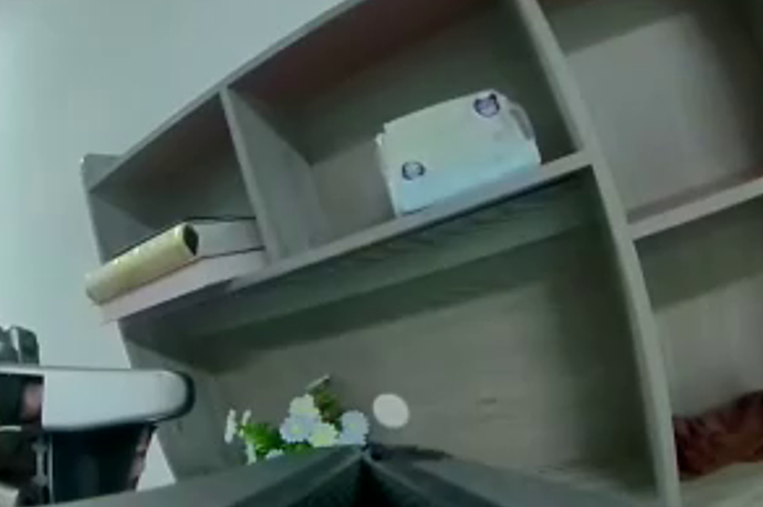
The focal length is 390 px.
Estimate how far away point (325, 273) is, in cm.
51.6
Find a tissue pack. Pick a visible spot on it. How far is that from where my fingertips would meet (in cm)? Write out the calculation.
Where the fingertips would meet: at (338, 434), depth ≈ 10.7 cm
Tissue pack: at (458, 150), depth ≈ 34.7 cm
Ahead = object depth - fingertip depth = 34.7 - 10.7 = 24.0 cm
Right of the fingertips ≈ 9.4 cm
Down from the fingertips ≈ -14.2 cm
Total distance = √(ahead² + right² + down²) = √(24.0² + 9.4² + (-14.2)²) = 29.4 cm
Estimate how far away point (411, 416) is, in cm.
50.0
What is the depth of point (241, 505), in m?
0.07
